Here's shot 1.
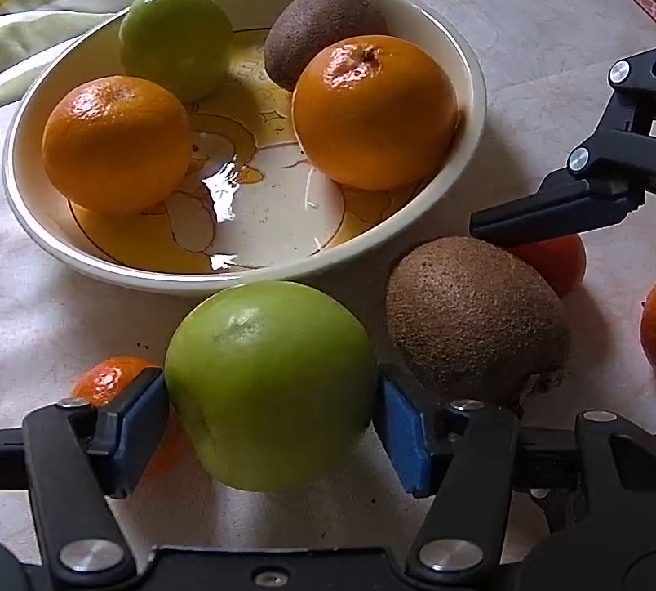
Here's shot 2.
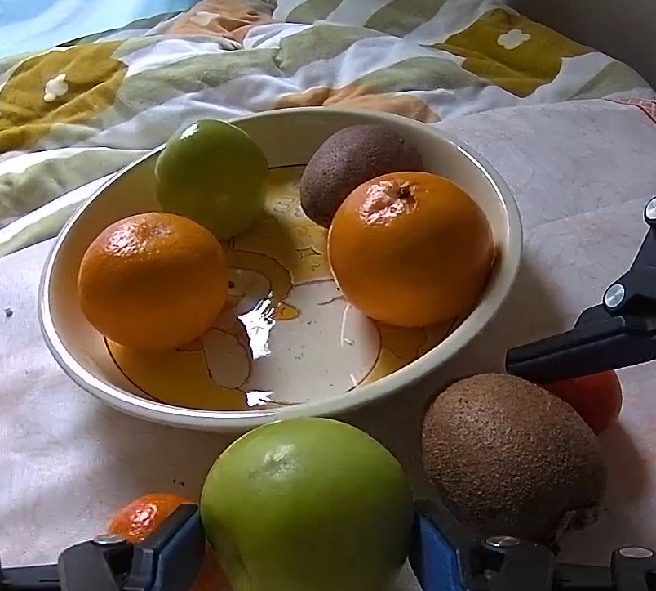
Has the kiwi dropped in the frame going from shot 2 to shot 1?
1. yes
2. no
2. no
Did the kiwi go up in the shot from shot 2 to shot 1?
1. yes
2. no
1. yes
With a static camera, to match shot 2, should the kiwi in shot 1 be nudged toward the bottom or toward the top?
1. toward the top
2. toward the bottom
2. toward the bottom
